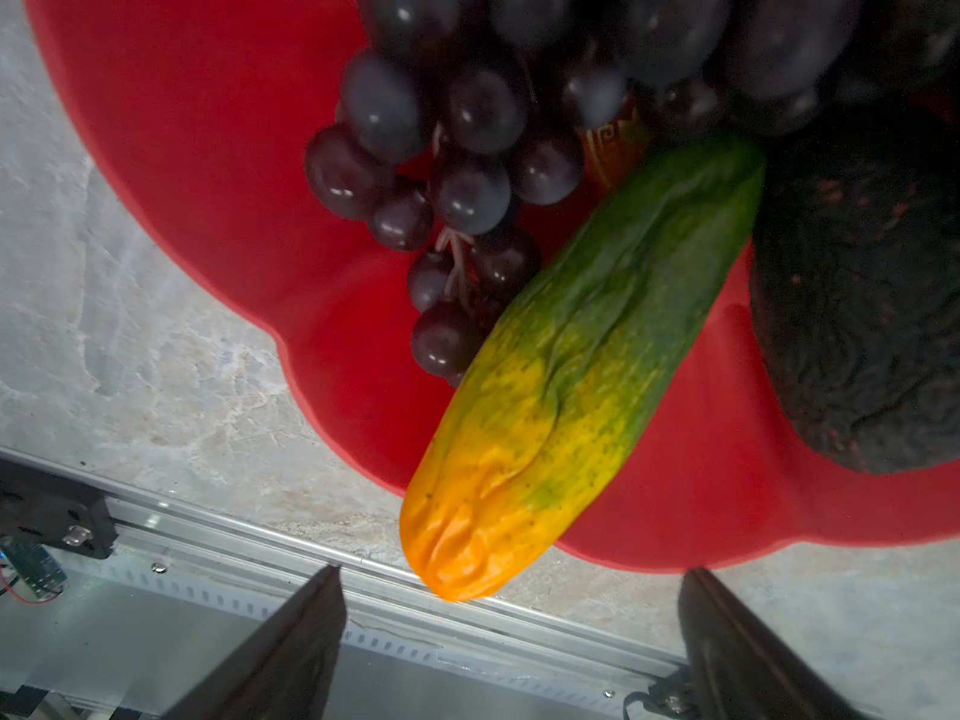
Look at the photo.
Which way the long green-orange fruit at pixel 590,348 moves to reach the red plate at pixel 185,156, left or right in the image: left.
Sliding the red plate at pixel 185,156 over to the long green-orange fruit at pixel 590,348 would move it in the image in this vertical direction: down.
